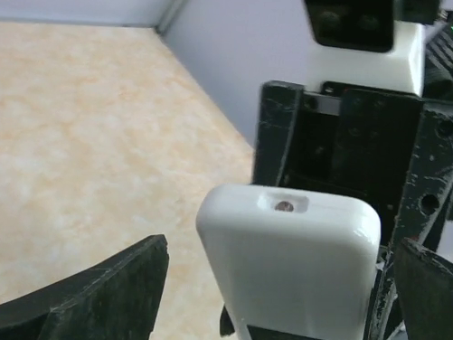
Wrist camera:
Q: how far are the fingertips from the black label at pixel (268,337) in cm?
4.0 cm
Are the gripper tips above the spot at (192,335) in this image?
yes
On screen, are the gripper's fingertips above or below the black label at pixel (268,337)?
above
